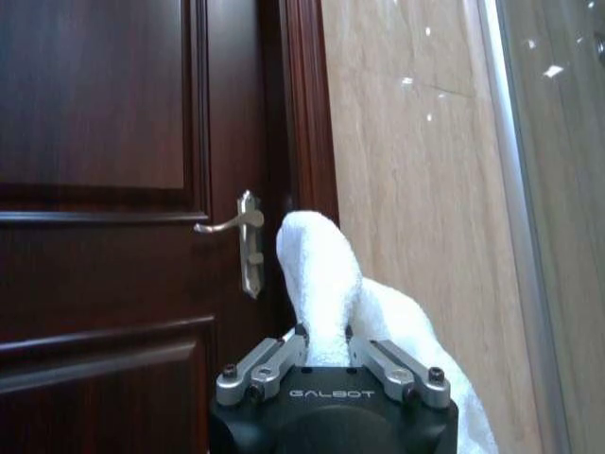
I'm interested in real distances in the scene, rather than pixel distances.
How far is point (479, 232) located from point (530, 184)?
170 mm

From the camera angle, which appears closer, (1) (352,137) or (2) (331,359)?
(2) (331,359)

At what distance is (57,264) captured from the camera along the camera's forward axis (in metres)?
0.46

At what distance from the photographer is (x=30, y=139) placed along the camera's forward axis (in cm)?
46.0

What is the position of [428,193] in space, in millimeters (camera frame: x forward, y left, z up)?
(655, -258, 57)

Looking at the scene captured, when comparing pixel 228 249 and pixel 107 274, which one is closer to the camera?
pixel 107 274

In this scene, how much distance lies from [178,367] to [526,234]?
2.567ft

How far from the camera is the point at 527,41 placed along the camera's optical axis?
77.8 cm

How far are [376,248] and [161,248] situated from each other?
38.2 cm

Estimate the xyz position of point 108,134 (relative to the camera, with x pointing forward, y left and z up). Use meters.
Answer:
(0.505, 0.327, 0.117)

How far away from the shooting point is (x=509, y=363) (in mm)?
686

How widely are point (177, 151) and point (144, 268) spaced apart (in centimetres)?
16.2

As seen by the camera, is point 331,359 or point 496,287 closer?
point 331,359

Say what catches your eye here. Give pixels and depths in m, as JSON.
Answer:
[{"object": "towel", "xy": [326, 285], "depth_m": 0.222}, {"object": "door handle", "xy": [241, 237], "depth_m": 0.570}, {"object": "beige wall", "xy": [415, 170], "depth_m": 0.649}]

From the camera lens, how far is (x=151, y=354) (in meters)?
0.49

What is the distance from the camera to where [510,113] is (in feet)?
2.52

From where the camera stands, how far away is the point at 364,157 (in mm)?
599

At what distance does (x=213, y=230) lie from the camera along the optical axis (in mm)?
550
